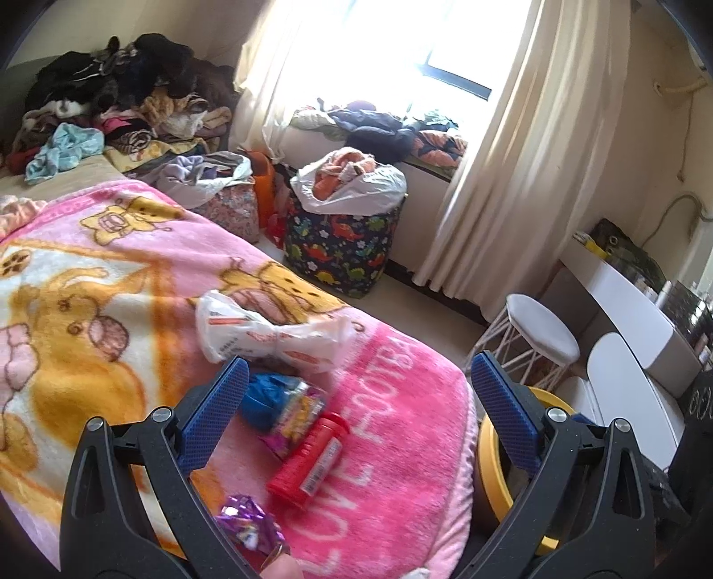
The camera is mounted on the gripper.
What distance is point (236, 293) from the camera at? No need to be exact. -> 321 millimeters.
camera-to-point (201, 152) minus camera-to-point (534, 162)? No need to be exact. -> 290 millimeters.
How much more depth does point (235, 127) have than point (323, 196)? No need to be exact. -> 303 millimeters.
Please report the distance between the lens and point (154, 392). No need to be exact. -> 182 millimeters.
distance from camera to point (411, 156)? No need to be exact. -> 1345 millimeters.
